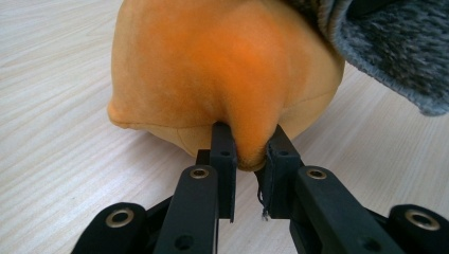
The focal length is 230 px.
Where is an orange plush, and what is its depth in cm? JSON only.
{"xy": [230, 61], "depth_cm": 7.7}
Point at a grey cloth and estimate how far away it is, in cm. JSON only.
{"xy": [392, 41], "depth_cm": 8.8}
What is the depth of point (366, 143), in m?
0.19
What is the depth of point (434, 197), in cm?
17.0
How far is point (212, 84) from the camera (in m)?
0.09
